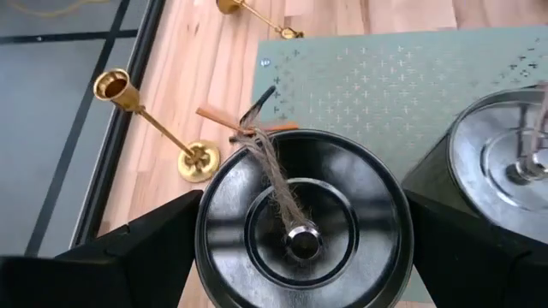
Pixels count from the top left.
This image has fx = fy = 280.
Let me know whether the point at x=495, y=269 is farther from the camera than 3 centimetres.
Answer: Yes.
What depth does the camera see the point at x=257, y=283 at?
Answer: Approximately 9.4 centimetres.
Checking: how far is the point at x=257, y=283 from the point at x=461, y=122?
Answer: Approximately 12.8 centimetres.
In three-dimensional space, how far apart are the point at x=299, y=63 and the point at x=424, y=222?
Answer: Approximately 42.8 centimetres.
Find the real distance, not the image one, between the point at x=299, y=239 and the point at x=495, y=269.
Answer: Approximately 5.2 centimetres.
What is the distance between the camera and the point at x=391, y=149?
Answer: Approximately 39.3 centimetres.
